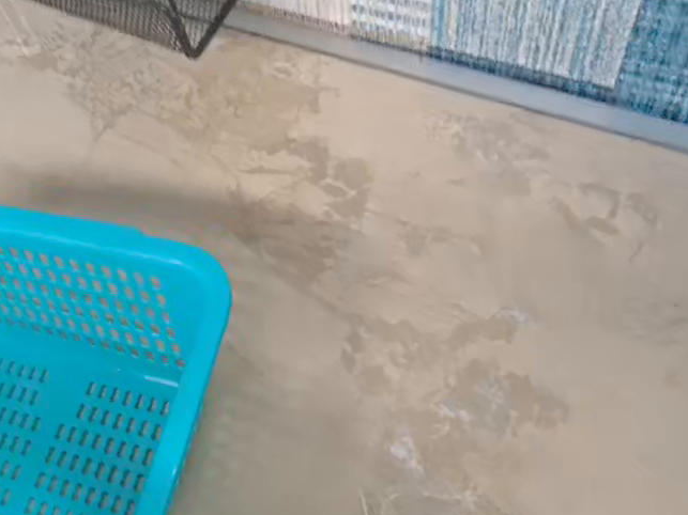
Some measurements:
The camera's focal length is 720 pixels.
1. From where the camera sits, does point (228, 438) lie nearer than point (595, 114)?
yep
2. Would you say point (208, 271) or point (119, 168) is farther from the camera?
point (119, 168)
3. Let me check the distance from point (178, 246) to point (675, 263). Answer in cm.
roughly 28.8 centimeters
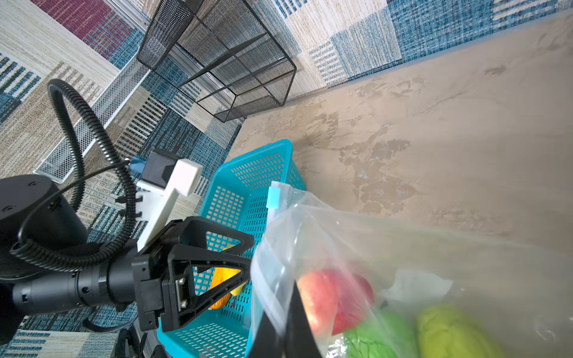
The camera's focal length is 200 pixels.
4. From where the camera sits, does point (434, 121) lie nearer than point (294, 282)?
nope
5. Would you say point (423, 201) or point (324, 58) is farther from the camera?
point (324, 58)
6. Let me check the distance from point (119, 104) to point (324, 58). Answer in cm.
roughly 59.7 centimeters
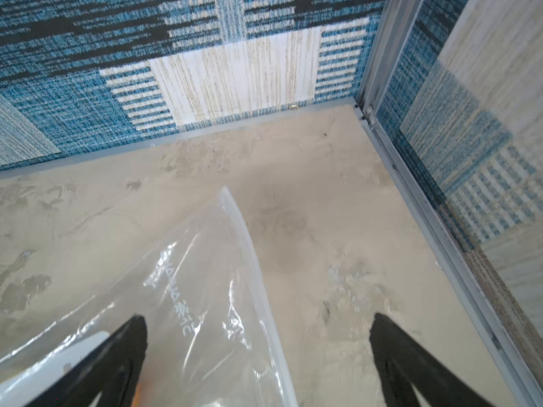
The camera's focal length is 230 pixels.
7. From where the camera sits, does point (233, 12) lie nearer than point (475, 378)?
nope
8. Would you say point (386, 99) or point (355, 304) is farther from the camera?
point (386, 99)
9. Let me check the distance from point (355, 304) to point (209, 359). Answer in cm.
roughly 16.5 centimeters
